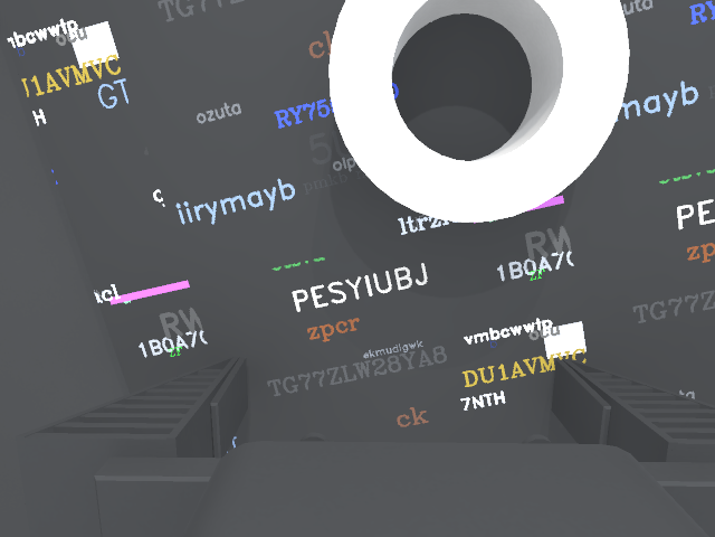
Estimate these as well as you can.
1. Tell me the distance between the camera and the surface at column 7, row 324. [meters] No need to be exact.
Around 0.14 meters
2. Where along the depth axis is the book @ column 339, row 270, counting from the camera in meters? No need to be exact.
Around 0.12 meters
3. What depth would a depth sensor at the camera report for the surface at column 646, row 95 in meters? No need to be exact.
Around 0.11 meters
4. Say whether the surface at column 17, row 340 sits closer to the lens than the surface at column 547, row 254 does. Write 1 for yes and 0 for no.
0
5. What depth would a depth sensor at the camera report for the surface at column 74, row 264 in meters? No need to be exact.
Around 0.13 meters
